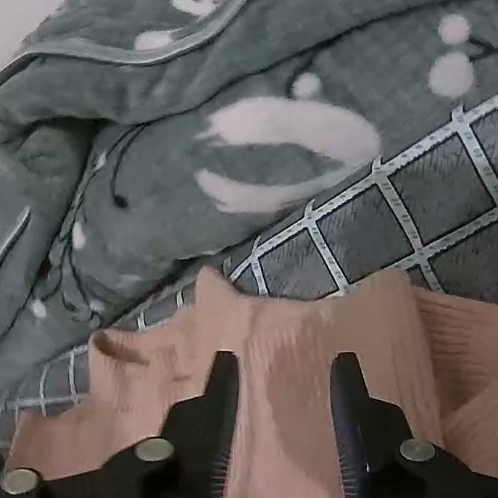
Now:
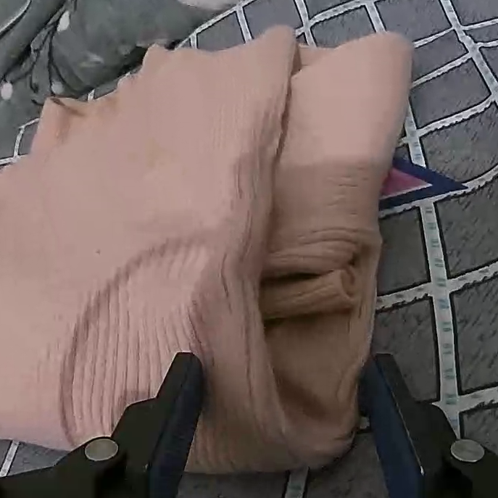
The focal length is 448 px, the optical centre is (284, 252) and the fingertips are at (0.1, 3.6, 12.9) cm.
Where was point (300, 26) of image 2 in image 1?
[410, 253]
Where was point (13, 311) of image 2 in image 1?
out of view
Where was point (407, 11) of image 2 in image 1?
out of view
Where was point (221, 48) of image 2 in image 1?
[307, 296]
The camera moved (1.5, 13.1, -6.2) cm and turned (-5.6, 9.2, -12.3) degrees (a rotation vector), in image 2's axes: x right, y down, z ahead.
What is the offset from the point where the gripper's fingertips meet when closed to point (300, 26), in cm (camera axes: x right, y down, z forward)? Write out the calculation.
Same point in image 1: (410, 253)
Lens distortion: too large to triangulate
Depth by eye ≈ 24.8 cm
Right of the camera ≈ 1.0 cm
Down from the camera ≈ -13.8 cm
Offset = (right, down, depth) - fingertips = (1.0, -13.8, 24.8) - (0.1, 3.6, 12.9) = (0.9, -17.4, 11.9) cm
Between the fingers? no
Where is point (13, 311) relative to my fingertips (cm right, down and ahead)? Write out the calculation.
Same point in image 1: out of view, so can't triangulate
Depth by eye ≈ 15.3 cm
Right of the camera ≈ -10.7 cm
Down from the camera ≈ 2.3 cm
Offset = (right, down, depth) - fingertips = (-10.7, 2.3, 15.3) - (0.1, 3.6, 12.9) = (-10.8, -1.3, 2.4) cm
Between the fingers? no
